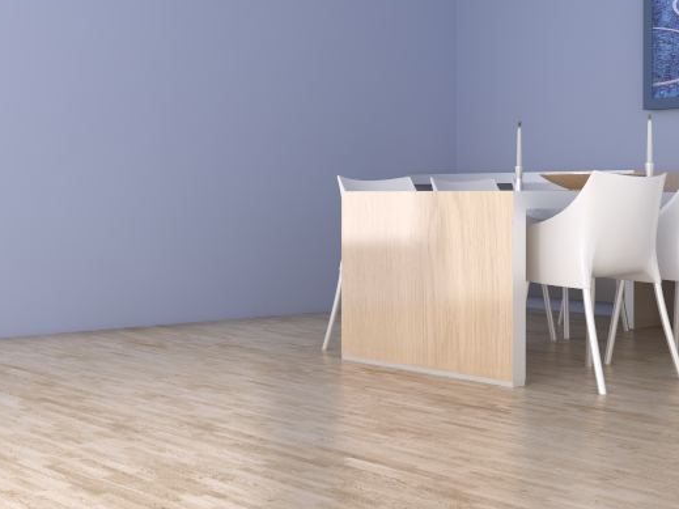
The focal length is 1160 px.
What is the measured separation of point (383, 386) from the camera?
4275 millimetres

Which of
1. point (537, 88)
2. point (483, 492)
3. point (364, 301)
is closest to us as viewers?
point (483, 492)

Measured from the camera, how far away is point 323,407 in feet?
12.7

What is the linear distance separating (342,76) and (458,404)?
3625 millimetres

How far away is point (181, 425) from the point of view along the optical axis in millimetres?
3586

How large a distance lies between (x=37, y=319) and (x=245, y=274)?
1.25 metres

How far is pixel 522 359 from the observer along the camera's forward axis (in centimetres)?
425

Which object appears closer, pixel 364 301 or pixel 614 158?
pixel 364 301

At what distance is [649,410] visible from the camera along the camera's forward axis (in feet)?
12.3

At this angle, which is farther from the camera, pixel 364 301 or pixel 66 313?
pixel 66 313

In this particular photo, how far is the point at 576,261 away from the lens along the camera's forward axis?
13.7 ft

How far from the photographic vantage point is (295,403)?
3945 mm

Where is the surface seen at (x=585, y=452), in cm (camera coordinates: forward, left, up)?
(315, -67, -54)

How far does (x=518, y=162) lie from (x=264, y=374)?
1696 mm

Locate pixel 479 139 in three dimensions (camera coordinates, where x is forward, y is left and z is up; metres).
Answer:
(7.57, -0.92, 0.76)

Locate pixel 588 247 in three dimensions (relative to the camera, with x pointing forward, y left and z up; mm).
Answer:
(4150, -899, 23)

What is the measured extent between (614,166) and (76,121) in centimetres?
304

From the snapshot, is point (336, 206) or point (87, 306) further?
point (336, 206)

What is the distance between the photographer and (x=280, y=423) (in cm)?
361

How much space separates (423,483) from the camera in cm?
283

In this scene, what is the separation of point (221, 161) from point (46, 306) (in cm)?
128

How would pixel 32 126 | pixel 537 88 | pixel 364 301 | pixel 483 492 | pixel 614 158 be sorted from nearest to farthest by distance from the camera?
pixel 483 492 → pixel 364 301 → pixel 32 126 → pixel 614 158 → pixel 537 88

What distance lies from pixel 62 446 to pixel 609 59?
176 inches
